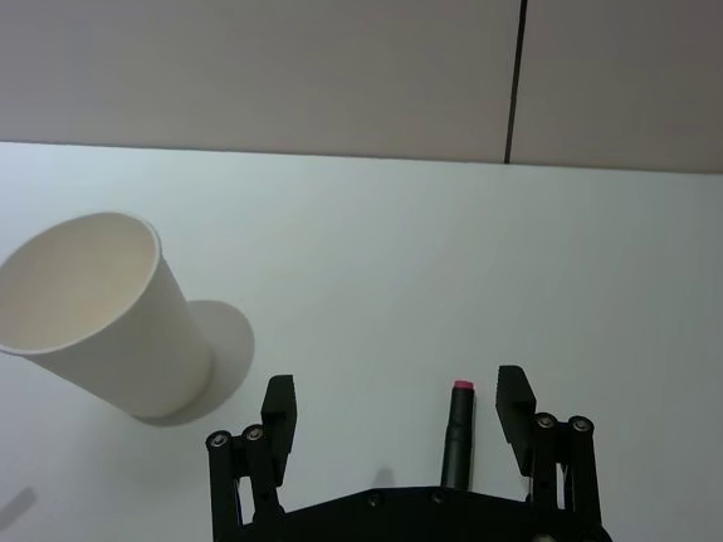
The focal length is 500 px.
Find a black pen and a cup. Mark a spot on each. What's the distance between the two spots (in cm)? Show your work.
Black pen: pixel (455, 478), depth ≈ 27.5 cm
Cup: pixel (87, 302), depth ≈ 30.5 cm
Difference across the image ≈ 24.3 cm
Depth difference = 30.5 - 27.5 = 3.0 cm
Straight-line distance = √(difference across the image² + depth difference²) = √(24.3² + 3.0²) = 24.5 cm
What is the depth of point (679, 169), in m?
0.431
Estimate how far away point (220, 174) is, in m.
0.487
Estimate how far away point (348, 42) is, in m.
0.394
